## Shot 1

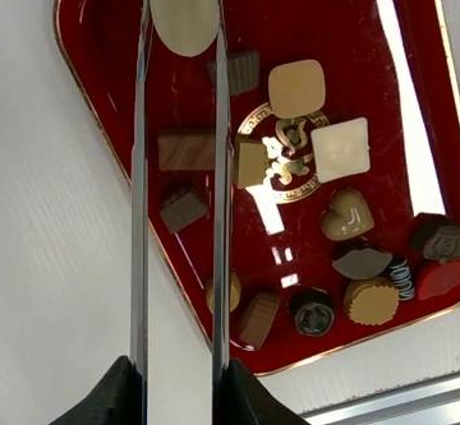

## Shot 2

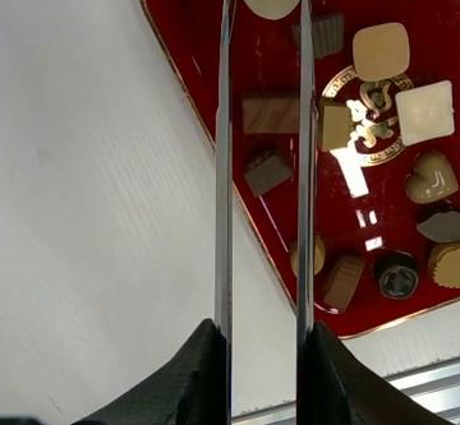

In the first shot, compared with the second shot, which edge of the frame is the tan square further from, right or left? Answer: right
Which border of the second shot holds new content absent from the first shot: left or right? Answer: left
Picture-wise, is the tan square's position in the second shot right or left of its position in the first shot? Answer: right
